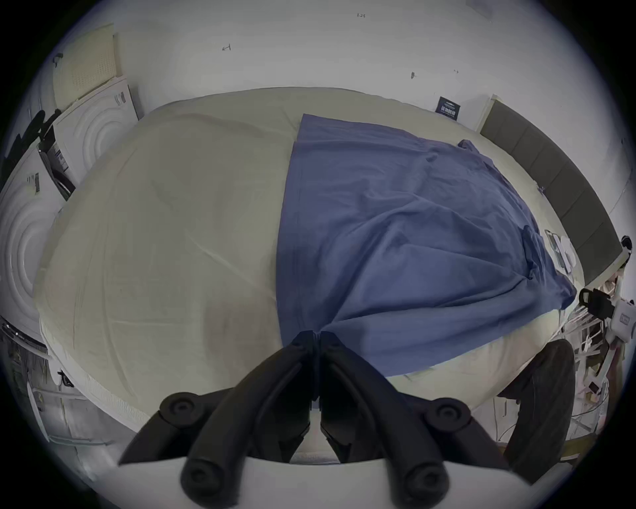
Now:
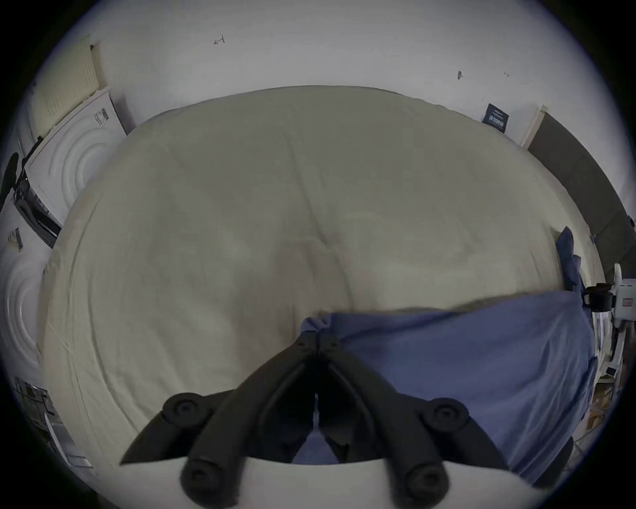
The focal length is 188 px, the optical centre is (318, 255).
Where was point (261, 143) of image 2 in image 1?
[268, 112]
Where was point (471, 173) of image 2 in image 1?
[394, 126]
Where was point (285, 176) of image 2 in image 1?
[283, 122]
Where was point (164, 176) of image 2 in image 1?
[207, 125]
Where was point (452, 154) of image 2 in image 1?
[383, 119]
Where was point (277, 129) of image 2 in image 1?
[276, 107]
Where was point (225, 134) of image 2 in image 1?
[243, 109]
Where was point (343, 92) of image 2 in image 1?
[318, 91]
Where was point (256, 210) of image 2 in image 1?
[271, 130]
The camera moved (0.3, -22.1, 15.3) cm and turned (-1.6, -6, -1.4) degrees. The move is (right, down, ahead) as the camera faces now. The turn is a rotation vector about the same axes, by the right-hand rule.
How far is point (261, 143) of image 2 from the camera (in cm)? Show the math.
Same point in image 1: (268, 112)
Lens distortion: too large to triangulate
Estimated depth: about 23.4 cm
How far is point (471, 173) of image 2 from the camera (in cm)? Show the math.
Same point in image 1: (394, 126)
Lens distortion: too large to triangulate
Estimated depth: about 22.4 cm
